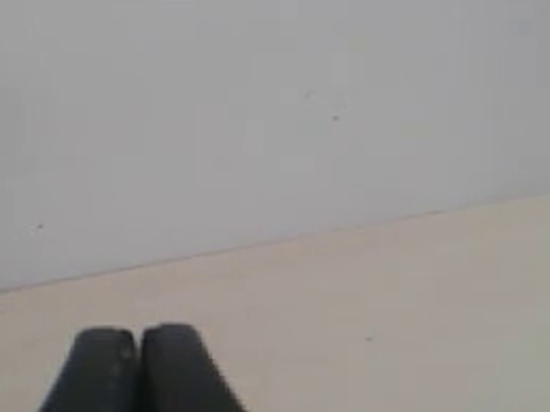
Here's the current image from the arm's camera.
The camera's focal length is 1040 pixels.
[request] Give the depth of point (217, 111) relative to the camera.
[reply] About 67.2 centimeters
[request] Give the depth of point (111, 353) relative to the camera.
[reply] About 10.9 centimeters
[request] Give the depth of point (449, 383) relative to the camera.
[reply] About 52.1 centimeters
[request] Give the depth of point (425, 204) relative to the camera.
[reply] About 71.6 centimeters
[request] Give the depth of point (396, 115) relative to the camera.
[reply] About 69.1 centimeters
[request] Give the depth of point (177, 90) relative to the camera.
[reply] About 66.3 centimeters
